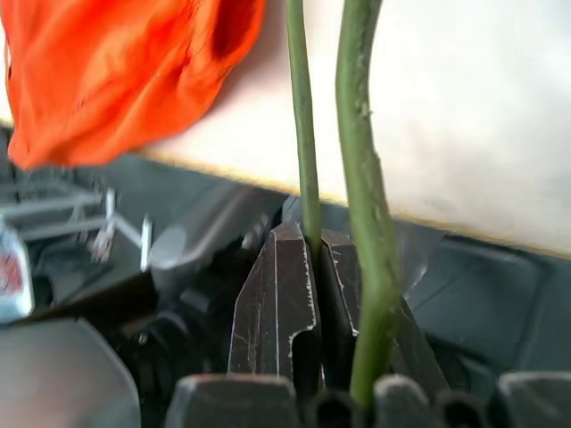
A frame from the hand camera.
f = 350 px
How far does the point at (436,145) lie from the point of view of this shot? ~12.2 cm.
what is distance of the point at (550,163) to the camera ~10.3 cm.
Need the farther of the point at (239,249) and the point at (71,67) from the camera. The point at (239,249).
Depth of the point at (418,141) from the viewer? ~12.5 cm.
